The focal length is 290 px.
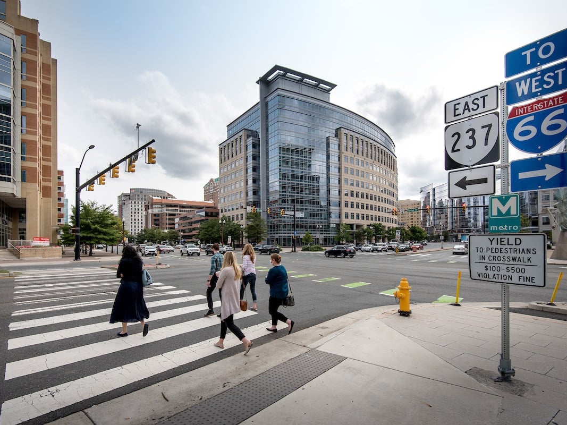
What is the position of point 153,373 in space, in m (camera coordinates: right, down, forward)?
(-1.98, 2.44, 4.37)

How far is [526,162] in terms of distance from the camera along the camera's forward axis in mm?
3951

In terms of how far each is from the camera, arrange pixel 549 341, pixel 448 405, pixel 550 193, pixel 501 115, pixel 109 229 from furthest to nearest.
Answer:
pixel 550 193
pixel 109 229
pixel 549 341
pixel 501 115
pixel 448 405

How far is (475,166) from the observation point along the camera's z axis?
4290mm

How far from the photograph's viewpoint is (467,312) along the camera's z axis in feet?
26.0

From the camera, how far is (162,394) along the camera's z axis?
12.3 ft

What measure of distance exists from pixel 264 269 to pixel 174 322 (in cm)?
1328

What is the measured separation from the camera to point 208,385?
3982 mm

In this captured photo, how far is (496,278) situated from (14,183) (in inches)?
1869

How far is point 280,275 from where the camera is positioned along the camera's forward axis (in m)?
6.25

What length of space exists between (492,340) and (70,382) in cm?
714

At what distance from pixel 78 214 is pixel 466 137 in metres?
27.7

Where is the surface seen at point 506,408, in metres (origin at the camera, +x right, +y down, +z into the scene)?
(2.51, 2.21, 3.42)

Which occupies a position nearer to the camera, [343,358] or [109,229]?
[343,358]

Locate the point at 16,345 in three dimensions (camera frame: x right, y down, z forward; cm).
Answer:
(-511, 254, 541)

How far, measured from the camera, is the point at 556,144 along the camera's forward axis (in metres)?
3.82

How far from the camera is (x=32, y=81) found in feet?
131

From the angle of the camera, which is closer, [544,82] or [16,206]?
[544,82]

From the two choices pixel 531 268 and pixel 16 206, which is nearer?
pixel 531 268

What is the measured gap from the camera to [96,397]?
147 inches

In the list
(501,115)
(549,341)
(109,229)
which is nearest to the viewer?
(501,115)

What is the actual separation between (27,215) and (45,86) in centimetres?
2334

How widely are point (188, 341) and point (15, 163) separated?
44049 mm
